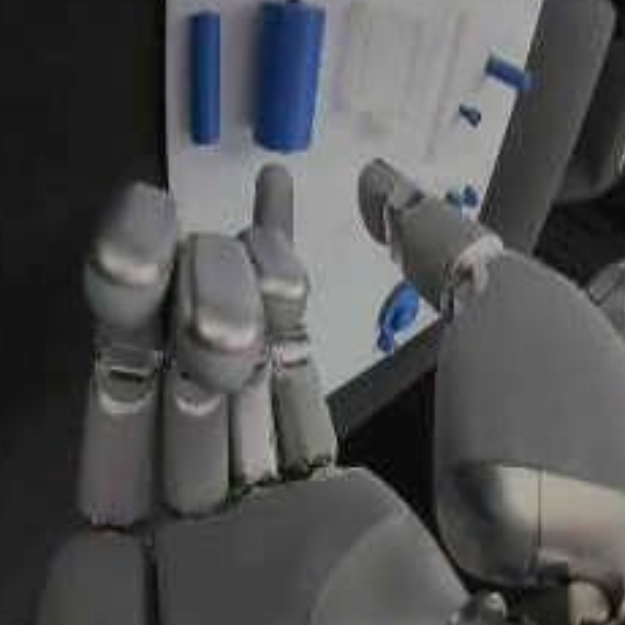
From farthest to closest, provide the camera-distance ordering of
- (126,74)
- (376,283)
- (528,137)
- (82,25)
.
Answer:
1. (528,137)
2. (376,283)
3. (126,74)
4. (82,25)

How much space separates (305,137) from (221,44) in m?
0.057

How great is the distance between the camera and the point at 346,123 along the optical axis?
22.7cm

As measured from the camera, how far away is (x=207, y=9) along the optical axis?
141 mm

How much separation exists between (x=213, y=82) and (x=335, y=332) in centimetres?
23.6

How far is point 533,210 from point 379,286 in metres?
0.450

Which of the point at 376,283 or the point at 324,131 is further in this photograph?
the point at 376,283

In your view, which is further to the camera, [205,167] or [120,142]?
[205,167]

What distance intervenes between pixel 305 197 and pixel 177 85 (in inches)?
4.27

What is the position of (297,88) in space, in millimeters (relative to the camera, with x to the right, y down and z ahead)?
(-8, -84, 158)

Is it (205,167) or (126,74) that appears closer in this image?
(126,74)

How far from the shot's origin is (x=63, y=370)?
19.6cm

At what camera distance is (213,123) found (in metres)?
0.155

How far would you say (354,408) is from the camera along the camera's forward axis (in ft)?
1.622

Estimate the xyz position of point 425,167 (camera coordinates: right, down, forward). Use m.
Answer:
(0.101, -0.104, 0.305)

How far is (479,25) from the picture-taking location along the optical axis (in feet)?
0.806

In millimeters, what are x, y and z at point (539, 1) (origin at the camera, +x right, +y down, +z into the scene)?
(242, -264, 282)

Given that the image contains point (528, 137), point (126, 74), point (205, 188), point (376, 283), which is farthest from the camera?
point (528, 137)

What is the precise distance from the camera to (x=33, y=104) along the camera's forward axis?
12.1 cm

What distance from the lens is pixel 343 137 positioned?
9.13 inches

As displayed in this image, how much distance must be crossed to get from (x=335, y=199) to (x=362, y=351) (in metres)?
0.187

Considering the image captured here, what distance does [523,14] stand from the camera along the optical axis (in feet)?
0.906

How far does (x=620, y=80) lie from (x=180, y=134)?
1.548m
